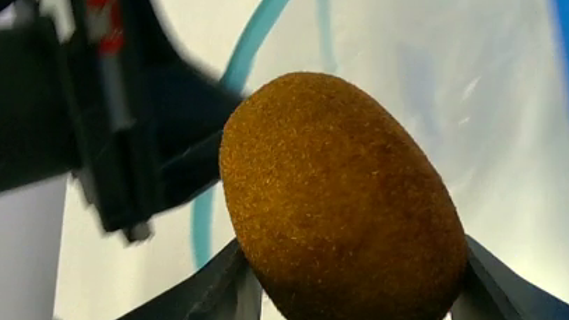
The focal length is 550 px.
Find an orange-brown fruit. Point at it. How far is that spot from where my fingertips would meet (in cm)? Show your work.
Where the fingertips would meet: at (357, 245), depth ≈ 14.9 cm
Orange-brown fruit: at (341, 217), depth ≈ 10.9 cm
Ahead = object depth - fingertip depth = 10.9 - 14.9 = -4.0 cm
Right of the fingertips ≈ -0.3 cm
Down from the fingertips ≈ -1.1 cm
Total distance = √(ahead² + right² + down²) = √((-4.0)² + (-0.3)² + (-1.1)²) = 4.2 cm
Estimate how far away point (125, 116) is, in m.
0.180
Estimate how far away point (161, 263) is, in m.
0.596
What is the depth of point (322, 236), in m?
0.109
